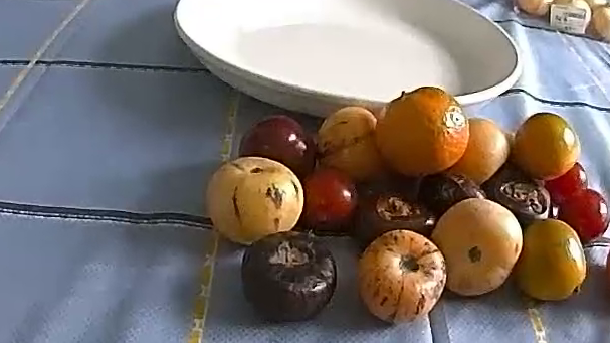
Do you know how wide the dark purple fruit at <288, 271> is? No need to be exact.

About 40 millimeters, judging by the image.

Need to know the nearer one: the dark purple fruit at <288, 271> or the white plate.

The dark purple fruit is closer to the camera.

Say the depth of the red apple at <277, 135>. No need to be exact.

I'd estimate 313 millimeters.

